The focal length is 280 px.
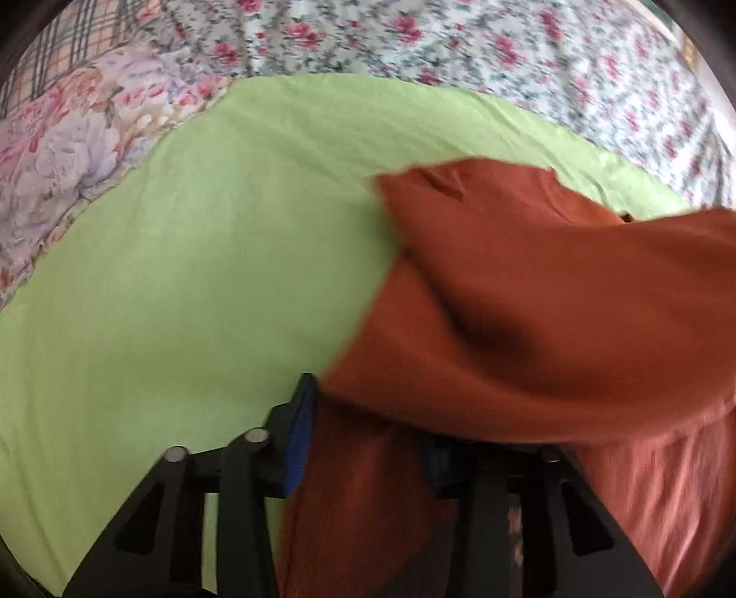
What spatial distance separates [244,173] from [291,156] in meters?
0.047

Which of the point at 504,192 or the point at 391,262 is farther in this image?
the point at 504,192

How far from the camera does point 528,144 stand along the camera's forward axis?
27.0 cm

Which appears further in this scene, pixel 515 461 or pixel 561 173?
pixel 561 173

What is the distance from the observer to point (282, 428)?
7.5 centimetres

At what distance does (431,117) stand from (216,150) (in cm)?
25.0

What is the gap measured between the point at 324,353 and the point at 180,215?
17.4cm

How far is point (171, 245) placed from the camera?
168 millimetres

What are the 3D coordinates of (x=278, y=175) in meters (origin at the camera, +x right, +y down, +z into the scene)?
(-0.071, -0.113, 0.215)

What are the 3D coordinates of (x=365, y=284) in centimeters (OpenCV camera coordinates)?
(0.1, -1.3, 15.5)

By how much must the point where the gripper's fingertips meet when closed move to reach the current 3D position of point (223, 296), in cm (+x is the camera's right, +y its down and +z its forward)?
(-7.8, -4.1, 1.5)

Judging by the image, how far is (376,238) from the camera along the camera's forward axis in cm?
17.7

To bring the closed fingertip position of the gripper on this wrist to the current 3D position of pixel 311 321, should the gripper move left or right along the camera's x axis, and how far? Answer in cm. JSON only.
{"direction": "left", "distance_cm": 2.5}

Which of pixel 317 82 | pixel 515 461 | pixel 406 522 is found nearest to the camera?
pixel 515 461

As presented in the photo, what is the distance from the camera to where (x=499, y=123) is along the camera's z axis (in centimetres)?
28.3

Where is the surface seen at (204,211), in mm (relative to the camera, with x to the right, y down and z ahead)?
(-126, -77, 190)

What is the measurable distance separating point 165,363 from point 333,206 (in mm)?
151

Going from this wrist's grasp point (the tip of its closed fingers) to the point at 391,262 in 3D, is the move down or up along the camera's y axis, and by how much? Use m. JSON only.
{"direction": "up", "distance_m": 0.062}

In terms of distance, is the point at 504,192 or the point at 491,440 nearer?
the point at 491,440

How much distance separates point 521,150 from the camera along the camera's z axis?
26.2 centimetres

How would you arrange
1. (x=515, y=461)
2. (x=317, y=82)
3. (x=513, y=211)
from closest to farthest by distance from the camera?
(x=515, y=461) < (x=513, y=211) < (x=317, y=82)

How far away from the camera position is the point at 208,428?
105 millimetres

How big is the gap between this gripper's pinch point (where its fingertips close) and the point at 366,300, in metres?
0.043

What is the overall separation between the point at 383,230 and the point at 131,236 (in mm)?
210

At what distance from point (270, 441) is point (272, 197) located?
0.598 ft

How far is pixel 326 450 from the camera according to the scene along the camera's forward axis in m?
0.106

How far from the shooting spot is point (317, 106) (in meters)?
0.281
